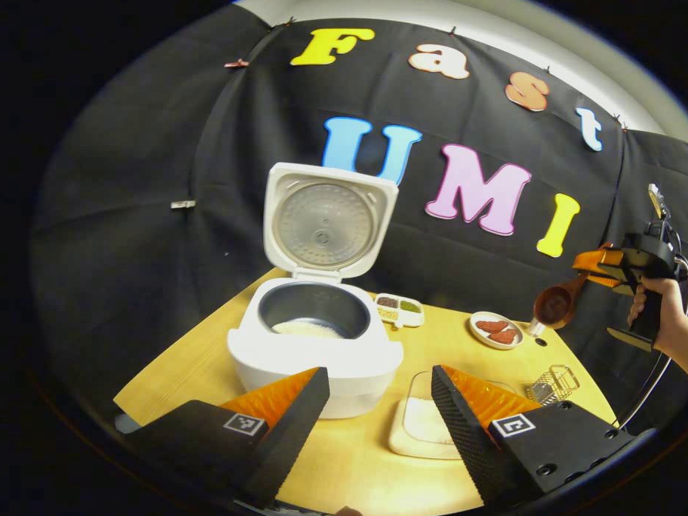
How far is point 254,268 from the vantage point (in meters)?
0.941

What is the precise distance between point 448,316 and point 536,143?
82.3 cm

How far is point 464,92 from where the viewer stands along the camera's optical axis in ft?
1.867

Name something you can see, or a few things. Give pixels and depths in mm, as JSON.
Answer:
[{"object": "rice cooker", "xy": [314, 346], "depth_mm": 268}]

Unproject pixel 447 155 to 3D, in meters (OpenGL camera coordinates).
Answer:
(0.338, 0.399, -0.678)

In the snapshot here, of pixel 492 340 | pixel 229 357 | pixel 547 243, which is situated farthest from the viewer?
pixel 547 243

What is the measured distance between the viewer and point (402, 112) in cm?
65.8

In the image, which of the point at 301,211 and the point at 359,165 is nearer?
the point at 301,211

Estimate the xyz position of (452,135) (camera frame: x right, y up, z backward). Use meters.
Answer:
(0.352, 0.486, -0.648)

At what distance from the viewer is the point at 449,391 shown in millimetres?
100

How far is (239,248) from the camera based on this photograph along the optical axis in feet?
2.977

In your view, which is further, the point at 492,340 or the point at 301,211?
the point at 492,340

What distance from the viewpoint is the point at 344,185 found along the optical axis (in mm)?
412

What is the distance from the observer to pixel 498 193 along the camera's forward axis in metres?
0.676

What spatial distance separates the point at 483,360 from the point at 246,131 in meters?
1.183

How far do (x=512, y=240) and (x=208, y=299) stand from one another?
1287 mm

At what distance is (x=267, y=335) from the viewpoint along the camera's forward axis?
0.271 meters

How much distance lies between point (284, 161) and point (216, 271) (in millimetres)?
595
